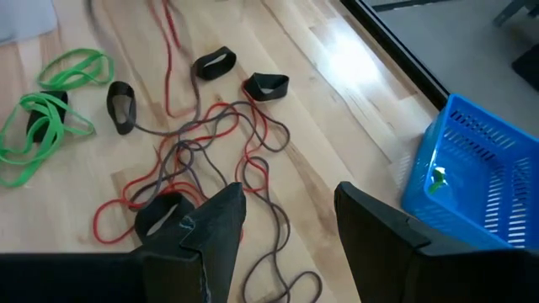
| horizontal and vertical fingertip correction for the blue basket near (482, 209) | right by 22.9 cm, then down by 11.3 cm |
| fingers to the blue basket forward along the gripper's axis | 16.5 cm |
